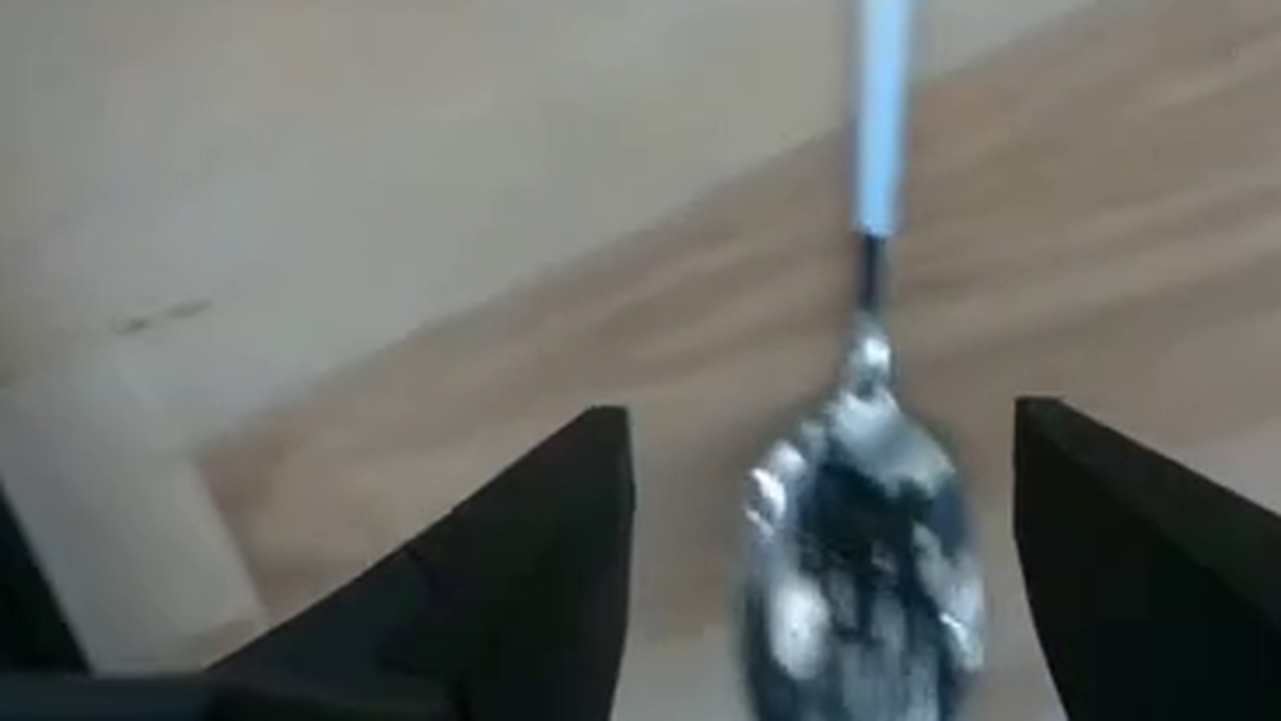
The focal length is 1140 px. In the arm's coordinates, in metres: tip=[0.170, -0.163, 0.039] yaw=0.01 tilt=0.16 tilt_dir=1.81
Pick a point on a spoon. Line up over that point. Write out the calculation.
Spoon: at (873, 561)
Spot straight below the gripper: (800, 312)
Error right in the picture: about 0.010 m
Error up in the picture: about -0.031 m
Picture right, in the arm's axes = (cos(yaw), sin(yaw)) = (cos(0.01), sin(0.01)) = (1.000, 0.010)
Picture up, in the arm's axes = (-sin(yaw), cos(yaw)) = (-0.010, 1.000)
Move = error right * picture right + error up * picture up = 0.010 * (1.000, 0.010) + (-0.031) * (-0.010, 1.000) = (0.010, -0.031) m
New position = tip + move = (0.170, -0.163) + (0.010, -0.031) = (0.180, -0.194) m
Length of the move = sqrt(0.010^2 + (-0.031)^2) = 0.033 m
Already lined up (within 0.02 m)? 0.033 >= 0.02, so no
